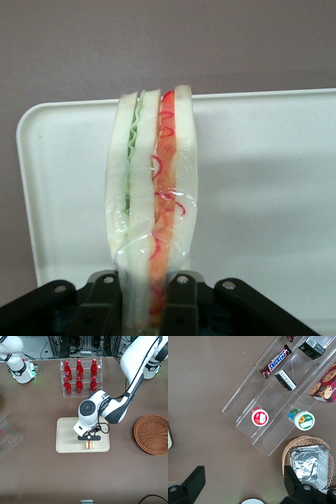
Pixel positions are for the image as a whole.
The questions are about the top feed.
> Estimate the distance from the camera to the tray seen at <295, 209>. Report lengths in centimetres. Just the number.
27.8
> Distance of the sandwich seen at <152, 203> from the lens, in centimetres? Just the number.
12.5
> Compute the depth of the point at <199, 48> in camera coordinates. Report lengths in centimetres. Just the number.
25.8
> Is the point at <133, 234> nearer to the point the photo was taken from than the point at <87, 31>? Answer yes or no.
yes
